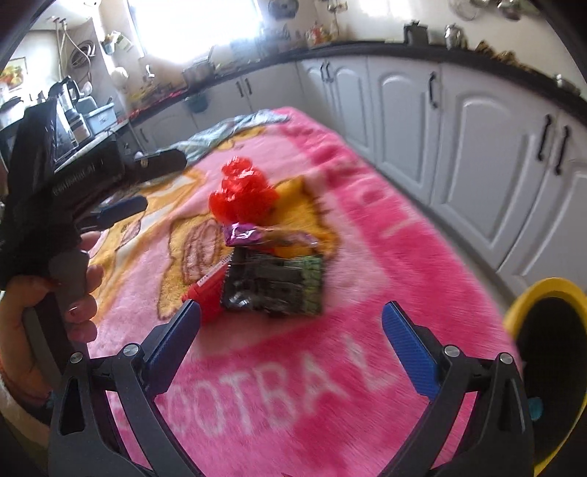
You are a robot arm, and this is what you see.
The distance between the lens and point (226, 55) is 141.9 cm.
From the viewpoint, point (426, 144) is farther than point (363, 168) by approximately 39.2 cm.
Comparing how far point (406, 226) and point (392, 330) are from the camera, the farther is point (406, 226).
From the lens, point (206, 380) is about 14.4 cm away.
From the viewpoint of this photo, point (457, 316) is 13.0 cm away.
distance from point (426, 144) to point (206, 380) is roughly 91.1 cm
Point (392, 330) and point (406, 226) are 13.4 cm apart.
